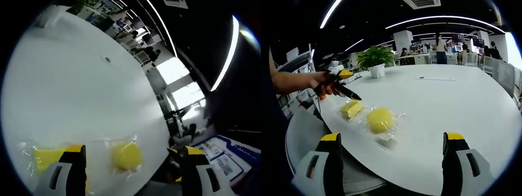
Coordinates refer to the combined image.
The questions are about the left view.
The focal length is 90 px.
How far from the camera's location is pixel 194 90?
4.07 metres

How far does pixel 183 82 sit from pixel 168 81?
37.76 inches

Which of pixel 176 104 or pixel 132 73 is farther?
pixel 176 104

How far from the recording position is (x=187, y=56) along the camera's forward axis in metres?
3.51

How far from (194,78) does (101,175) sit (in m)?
5.70

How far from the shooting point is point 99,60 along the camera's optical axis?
1.108ft

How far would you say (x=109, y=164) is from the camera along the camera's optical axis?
0.17m

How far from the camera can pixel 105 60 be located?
38.4 centimetres

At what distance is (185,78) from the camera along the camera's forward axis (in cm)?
439.6

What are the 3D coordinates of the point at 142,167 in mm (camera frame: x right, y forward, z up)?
(30, 265, -229)

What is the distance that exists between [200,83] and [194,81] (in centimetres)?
42.9

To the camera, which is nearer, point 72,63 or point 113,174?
point 113,174

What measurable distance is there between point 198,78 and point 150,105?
4693mm

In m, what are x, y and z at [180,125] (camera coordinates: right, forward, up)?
(0.605, 1.024, -0.252)

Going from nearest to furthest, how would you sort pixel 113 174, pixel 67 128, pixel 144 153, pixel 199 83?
pixel 67 128 < pixel 113 174 < pixel 144 153 < pixel 199 83

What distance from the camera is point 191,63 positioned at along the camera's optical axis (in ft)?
11.27

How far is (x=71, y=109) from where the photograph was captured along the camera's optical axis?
0.529 feet
